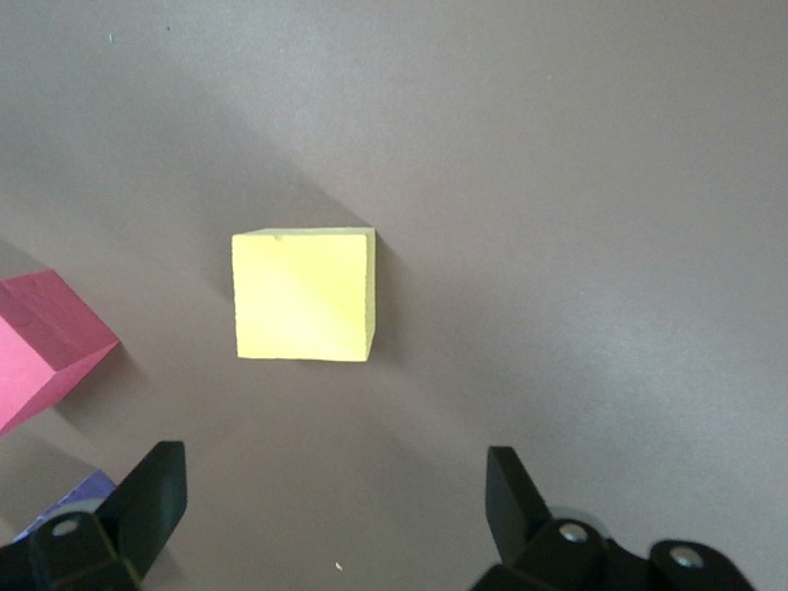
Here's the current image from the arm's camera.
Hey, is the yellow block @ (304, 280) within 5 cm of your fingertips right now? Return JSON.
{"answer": false}

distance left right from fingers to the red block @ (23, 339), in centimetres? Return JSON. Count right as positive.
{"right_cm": -16.0}

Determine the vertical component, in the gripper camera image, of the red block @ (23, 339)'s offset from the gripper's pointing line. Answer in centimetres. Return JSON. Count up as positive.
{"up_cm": 2.5}

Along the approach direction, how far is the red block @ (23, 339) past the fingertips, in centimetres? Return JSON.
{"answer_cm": 8.8}

